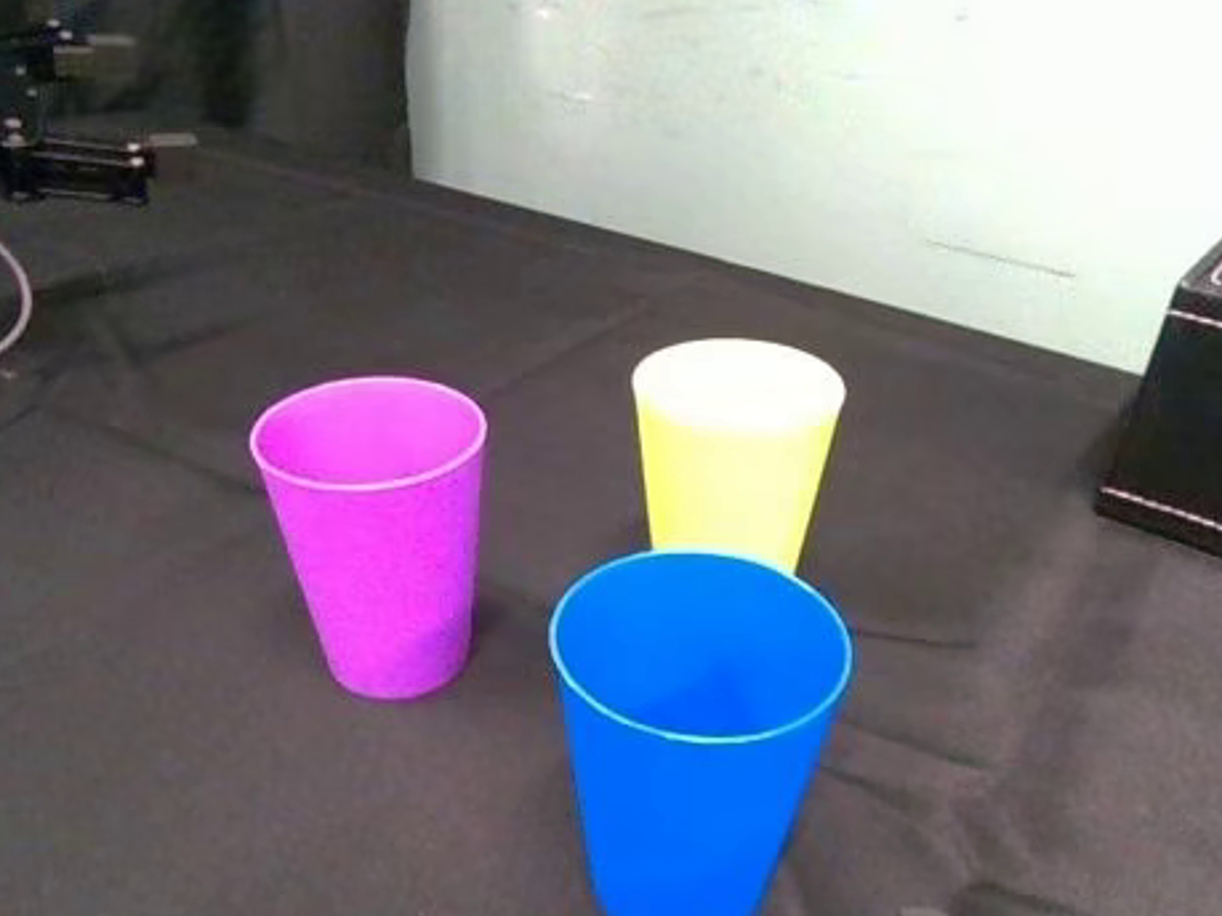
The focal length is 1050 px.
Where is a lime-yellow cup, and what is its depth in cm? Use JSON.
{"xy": [746, 496], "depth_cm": 30.7}
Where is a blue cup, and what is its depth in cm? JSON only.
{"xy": [698, 661], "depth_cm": 26.5}
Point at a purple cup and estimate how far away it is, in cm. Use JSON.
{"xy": [368, 461], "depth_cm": 32.0}
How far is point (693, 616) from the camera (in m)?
0.258
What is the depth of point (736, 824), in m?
0.219
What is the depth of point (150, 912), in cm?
25.9
